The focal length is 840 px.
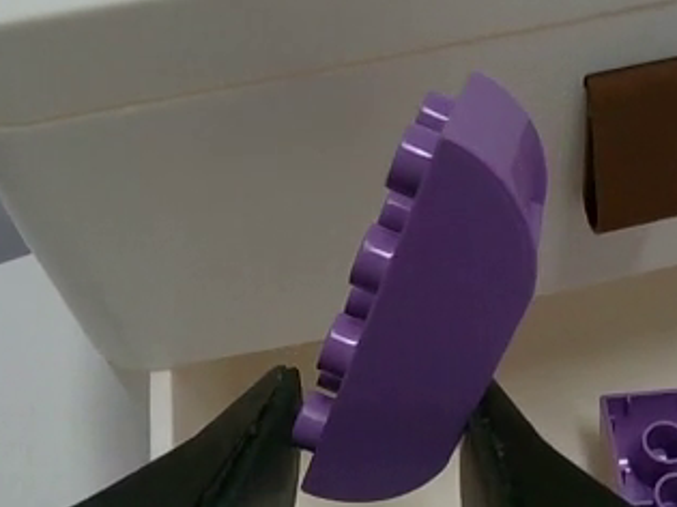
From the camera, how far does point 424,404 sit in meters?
0.12

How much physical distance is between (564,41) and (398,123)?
3.6cm

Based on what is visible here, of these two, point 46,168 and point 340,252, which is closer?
point 46,168

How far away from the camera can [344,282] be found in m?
0.20

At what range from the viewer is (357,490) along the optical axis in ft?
0.42

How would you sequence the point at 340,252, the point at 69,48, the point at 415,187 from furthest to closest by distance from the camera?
the point at 340,252 > the point at 69,48 > the point at 415,187

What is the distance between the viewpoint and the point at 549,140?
17.7 cm

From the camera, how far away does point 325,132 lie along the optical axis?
0.558ft

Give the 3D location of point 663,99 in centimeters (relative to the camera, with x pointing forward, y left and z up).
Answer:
(16.4, -6.5, 3.1)

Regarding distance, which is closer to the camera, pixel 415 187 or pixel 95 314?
pixel 415 187

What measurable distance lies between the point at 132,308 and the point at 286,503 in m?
0.08

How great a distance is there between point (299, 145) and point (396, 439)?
0.07 metres

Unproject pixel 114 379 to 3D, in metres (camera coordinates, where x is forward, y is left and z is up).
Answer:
(0.409, 0.106, -0.060)

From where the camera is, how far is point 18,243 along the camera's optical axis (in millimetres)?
520

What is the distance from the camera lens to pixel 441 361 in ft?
0.39

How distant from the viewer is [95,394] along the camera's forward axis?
0.40 m

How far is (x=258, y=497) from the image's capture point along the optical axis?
11.1 cm

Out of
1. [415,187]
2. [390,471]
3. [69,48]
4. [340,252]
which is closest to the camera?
[415,187]

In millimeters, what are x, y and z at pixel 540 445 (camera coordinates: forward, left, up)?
(104, -26, -24)

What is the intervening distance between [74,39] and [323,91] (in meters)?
0.04

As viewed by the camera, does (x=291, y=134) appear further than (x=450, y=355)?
Yes

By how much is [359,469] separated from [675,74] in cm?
10.0

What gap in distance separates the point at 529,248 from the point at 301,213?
0.08 m
